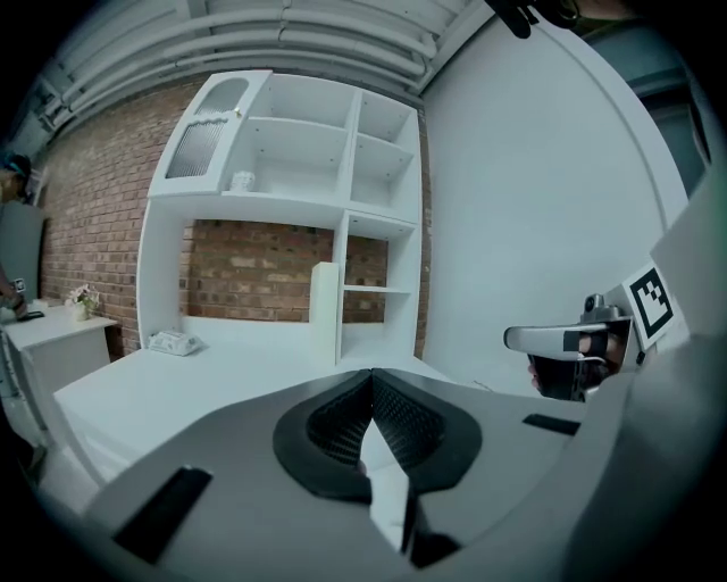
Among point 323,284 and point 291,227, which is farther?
point 291,227

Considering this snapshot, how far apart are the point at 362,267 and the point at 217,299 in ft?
2.323

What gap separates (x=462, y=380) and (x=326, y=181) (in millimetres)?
1169

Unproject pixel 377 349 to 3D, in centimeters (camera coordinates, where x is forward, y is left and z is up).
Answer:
(65.5, -5.2, -23.8)

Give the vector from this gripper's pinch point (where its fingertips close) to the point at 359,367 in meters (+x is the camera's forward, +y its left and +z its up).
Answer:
(0.390, 0.023, -0.188)

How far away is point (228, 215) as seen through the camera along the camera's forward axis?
537mm

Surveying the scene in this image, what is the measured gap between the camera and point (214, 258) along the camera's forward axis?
618mm

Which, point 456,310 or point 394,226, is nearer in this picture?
point 394,226

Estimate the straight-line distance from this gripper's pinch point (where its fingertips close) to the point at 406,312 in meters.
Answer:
0.556

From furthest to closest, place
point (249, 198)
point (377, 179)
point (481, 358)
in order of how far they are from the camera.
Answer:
1. point (377, 179)
2. point (481, 358)
3. point (249, 198)

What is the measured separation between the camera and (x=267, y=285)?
713 millimetres

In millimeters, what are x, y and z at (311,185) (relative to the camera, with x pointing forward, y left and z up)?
(688, 237, 469)

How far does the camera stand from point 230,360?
16.48 inches

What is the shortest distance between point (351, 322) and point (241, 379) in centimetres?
56.2

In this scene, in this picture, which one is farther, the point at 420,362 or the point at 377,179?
the point at 377,179

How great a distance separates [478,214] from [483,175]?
0.206 m

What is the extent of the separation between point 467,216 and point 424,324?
0.655 metres

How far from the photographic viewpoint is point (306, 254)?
0.764 metres

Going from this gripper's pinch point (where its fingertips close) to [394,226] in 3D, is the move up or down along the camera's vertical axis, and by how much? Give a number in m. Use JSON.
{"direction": "up", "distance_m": 0.286}

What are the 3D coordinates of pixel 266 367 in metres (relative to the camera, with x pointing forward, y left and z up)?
(0.431, 0.283, -0.226)

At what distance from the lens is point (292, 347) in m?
0.601

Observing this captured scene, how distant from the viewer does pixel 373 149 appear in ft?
1.928

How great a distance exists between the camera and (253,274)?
27.10 inches

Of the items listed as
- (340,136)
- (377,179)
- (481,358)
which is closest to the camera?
(340,136)

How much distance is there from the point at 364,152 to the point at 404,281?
1.868 feet

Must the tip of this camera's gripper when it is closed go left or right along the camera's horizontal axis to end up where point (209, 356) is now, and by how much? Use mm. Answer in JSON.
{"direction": "left", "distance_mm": 495}

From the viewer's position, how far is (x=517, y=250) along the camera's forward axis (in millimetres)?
542
